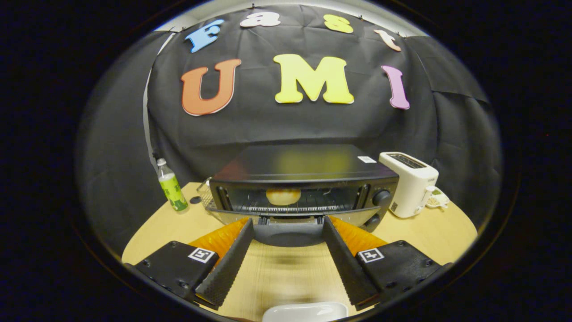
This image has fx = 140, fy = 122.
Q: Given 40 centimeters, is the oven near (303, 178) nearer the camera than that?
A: yes
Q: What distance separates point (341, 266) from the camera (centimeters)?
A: 7.2 centimeters
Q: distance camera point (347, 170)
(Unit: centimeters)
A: 22.2 centimeters
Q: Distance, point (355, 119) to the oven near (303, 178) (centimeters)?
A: 48.2 centimeters
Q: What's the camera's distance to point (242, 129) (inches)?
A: 20.4 inches
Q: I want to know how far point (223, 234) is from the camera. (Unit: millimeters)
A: 99 millimeters
